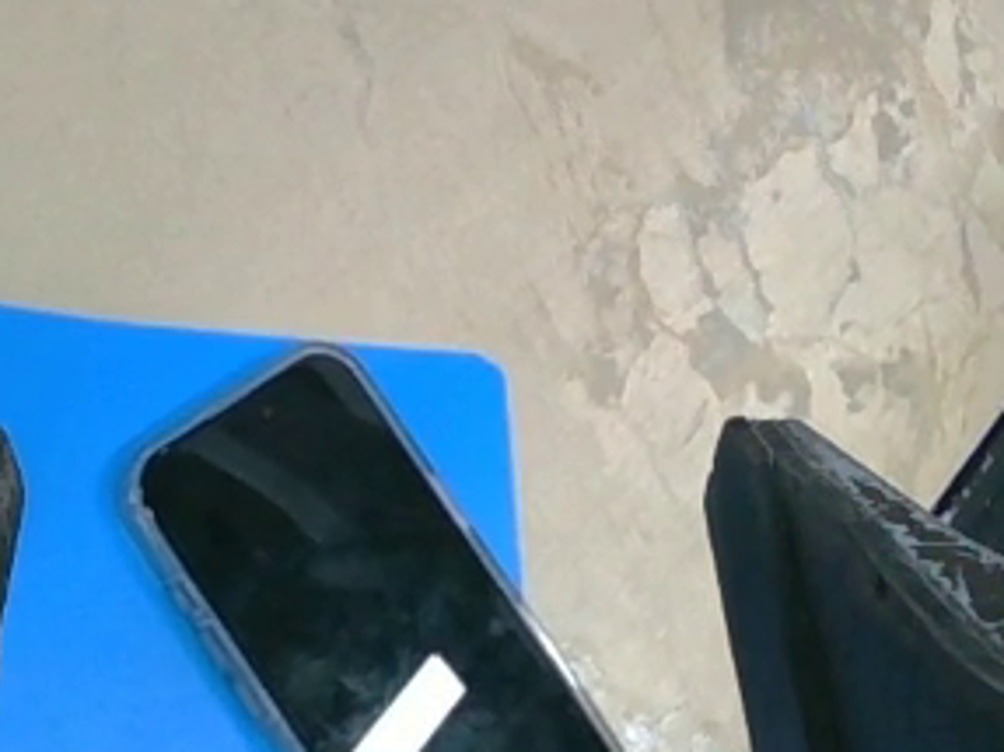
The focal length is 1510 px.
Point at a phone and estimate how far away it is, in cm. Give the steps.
Position in the image: (355, 606)
Endpoints: (278, 742), (504, 584)
Size in pixels = √((504 - 278)² + (742 - 584)²) = 276 px
Real size ≈ 7.2 cm
Depth = focal length · real size / size in pixels = 1510 · 7.2 / 276 = 39.4 cm
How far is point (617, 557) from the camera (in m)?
0.43
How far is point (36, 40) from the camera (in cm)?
41.6
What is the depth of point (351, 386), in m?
0.40
